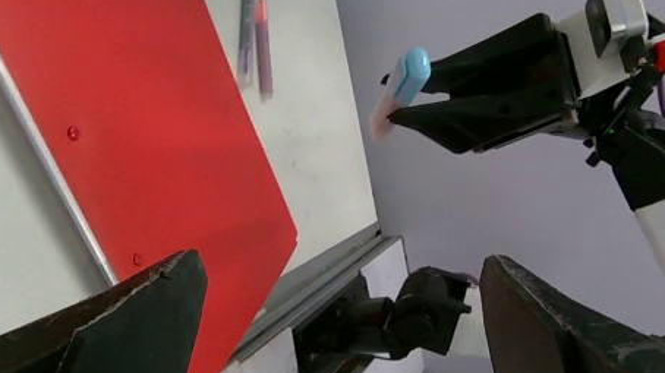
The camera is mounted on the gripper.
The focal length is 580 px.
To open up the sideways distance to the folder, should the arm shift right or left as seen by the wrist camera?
right
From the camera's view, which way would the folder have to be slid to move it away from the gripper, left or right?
left
